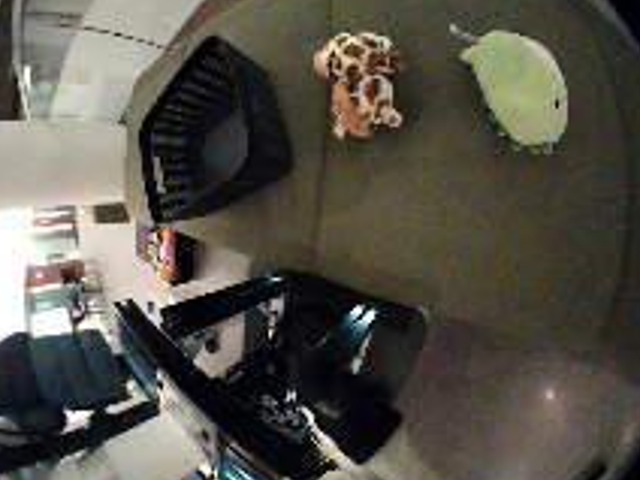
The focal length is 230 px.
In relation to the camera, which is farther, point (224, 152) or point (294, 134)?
point (224, 152)

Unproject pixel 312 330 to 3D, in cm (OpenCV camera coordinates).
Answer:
(-1.4, 23.8, 57.6)

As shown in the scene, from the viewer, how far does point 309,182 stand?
414mm

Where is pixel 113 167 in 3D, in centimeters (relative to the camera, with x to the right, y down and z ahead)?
(-126.5, -48.1, 101.7)

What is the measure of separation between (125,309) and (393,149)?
586 mm

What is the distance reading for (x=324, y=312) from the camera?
21.88 inches

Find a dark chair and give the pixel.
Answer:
(37,375)

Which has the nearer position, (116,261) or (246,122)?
(246,122)

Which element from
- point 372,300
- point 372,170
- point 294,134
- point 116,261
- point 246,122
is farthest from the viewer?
point 116,261

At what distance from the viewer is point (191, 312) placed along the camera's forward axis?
1.152ft

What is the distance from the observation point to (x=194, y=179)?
56.2 cm

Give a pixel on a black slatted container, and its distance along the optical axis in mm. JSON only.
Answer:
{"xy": [212, 131], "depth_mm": 508}

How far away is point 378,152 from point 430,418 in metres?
1.094

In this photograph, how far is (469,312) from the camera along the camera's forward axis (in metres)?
0.315

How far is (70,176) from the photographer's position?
30.55 inches

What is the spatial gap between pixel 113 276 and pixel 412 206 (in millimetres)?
4632

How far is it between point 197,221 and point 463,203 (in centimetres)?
63.0

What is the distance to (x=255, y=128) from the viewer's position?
0.303 m

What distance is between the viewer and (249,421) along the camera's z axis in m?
0.199
